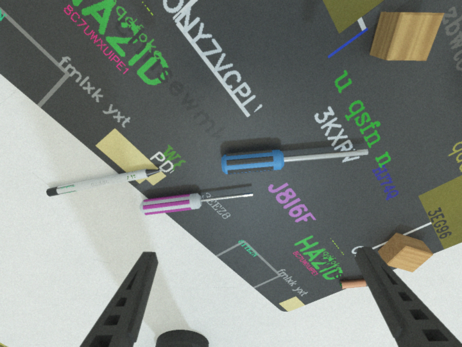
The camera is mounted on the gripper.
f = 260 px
Q1. How far apart are the fingertips and the pen located at x=102, y=182? [mm] Leave out the unit.
A1. 193

Q2. How far in front of the end effector tip, along its axis, is the screwdriver located at x=179, y=203? [mm] Leave out the unit.
A2. 118

Q3. Compute the lateral displacement of the block located at x=405, y=35 from the center of the fingertips. [mm]
A3. right: 104

Q4. From the wrist camera, does the screwdriver located at x=179, y=203 show up left or right of the gripper?
A4. left

Q5. Check whether the end effector's approach axis comes within 10 mm of the screwdriver located at x=273, y=160. True or false?
A5. False.

